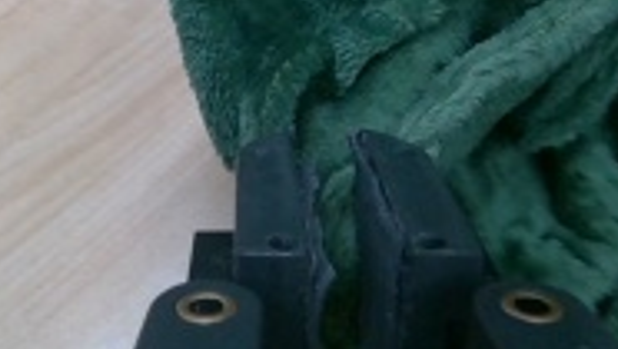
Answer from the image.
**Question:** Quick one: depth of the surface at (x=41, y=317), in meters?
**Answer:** 0.189 m

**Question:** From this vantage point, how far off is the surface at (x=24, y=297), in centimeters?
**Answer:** 19.2 cm

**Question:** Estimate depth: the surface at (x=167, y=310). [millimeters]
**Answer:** 69 mm

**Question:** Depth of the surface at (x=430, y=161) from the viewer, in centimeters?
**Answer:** 9.3 cm

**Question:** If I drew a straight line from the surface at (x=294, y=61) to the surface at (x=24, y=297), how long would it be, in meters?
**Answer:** 0.121 m

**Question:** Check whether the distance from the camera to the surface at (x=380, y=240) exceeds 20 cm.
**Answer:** no

